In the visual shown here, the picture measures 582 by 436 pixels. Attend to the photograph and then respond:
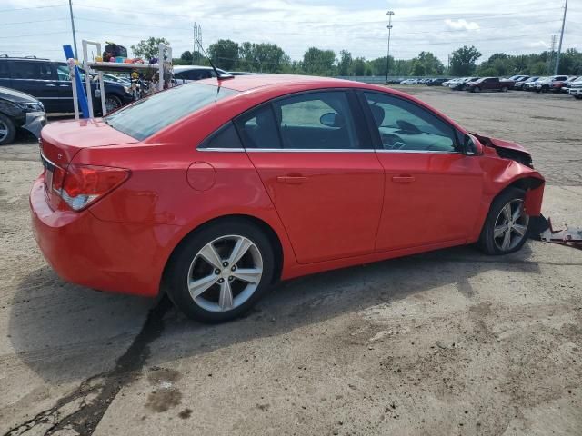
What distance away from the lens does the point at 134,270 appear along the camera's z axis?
9.71ft

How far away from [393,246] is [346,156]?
89cm

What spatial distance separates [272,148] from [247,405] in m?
1.63

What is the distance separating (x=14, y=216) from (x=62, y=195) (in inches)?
115

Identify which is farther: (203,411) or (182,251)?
(182,251)

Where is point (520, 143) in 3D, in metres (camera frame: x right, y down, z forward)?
(5.88, -1.92, 12.77)

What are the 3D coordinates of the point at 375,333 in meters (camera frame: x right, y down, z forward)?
(0.56, 0.77, 3.31)

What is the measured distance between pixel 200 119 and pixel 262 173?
518 mm

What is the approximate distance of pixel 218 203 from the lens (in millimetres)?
3025

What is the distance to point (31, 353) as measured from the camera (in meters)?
2.91

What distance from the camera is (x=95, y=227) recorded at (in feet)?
9.30

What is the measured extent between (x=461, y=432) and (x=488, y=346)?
0.90 meters

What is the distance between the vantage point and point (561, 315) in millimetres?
3672

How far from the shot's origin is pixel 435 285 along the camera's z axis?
4.08 metres

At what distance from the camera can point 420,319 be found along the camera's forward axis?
3529 millimetres

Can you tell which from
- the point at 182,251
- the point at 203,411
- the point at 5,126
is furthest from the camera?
the point at 5,126

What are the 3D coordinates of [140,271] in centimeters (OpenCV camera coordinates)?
(-89, 32, 297)

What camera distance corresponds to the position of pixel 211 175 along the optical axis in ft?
9.95

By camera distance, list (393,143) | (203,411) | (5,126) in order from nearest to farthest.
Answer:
(203,411), (393,143), (5,126)

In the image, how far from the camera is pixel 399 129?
4023mm

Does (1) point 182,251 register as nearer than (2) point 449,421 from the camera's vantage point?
No

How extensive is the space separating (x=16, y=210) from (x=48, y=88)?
9631mm
